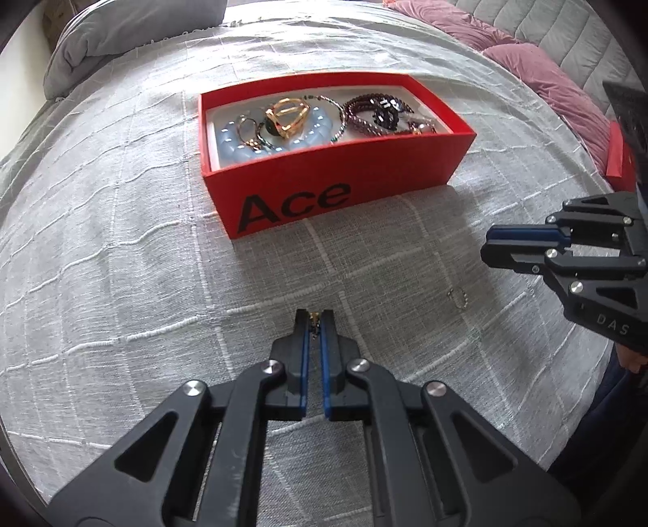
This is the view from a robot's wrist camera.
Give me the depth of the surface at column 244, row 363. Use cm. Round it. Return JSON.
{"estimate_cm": 12}
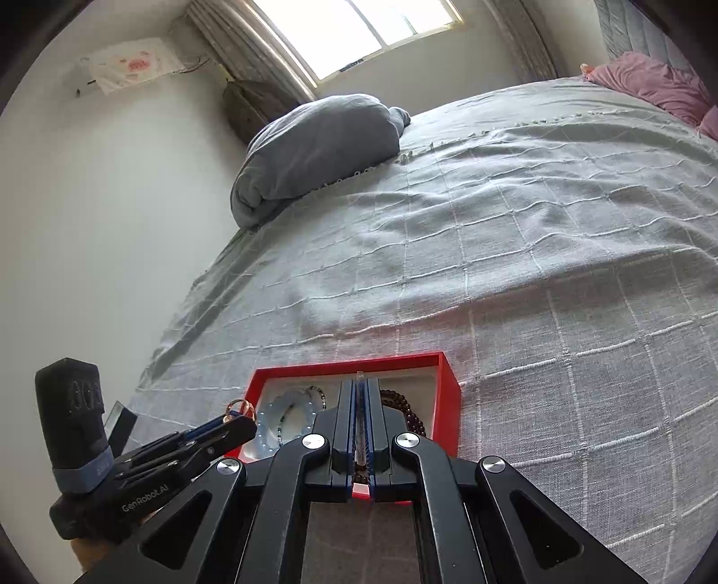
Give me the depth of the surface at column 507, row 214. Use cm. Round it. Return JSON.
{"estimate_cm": 28}
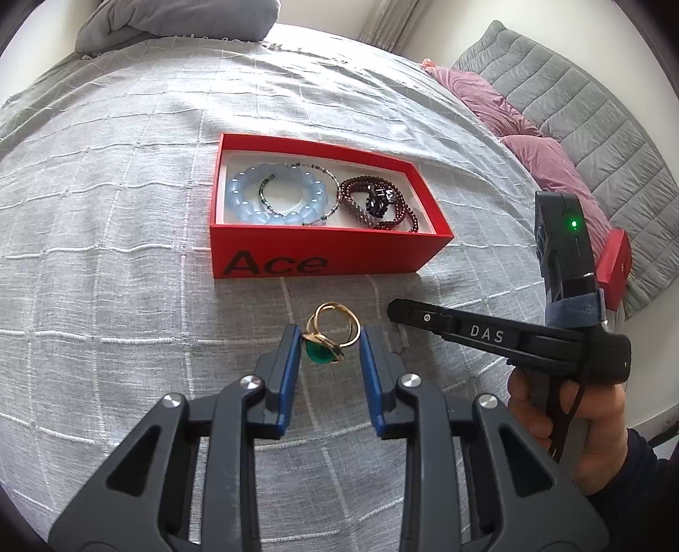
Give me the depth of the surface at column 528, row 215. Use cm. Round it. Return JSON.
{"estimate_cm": 45}
